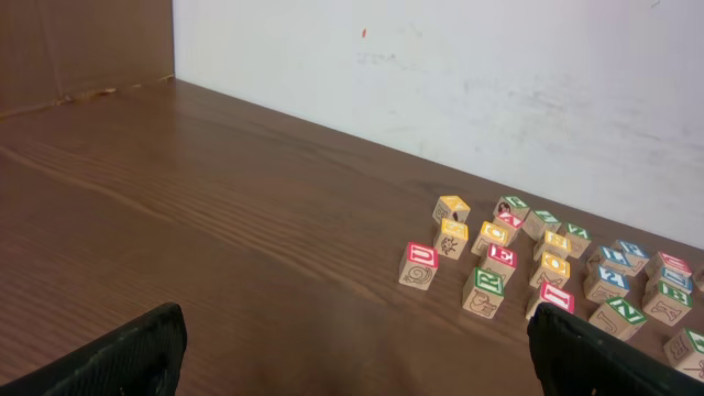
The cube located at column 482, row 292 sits 0.26 m from the gripper's fingertips.
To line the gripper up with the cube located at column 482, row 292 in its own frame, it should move 0.12 m to the right and 0.15 m down.
